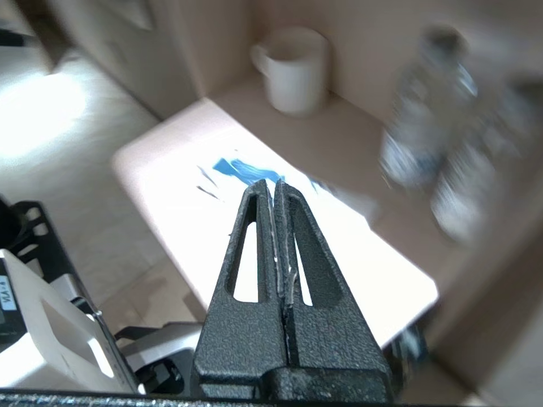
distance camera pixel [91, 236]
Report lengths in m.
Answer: 1.40
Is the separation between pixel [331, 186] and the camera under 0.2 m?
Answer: No.
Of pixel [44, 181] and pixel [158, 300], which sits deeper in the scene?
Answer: pixel [44, 181]
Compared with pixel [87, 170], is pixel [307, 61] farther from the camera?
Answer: No.
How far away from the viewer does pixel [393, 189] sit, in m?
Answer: 0.48
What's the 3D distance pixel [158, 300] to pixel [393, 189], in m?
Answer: 0.97
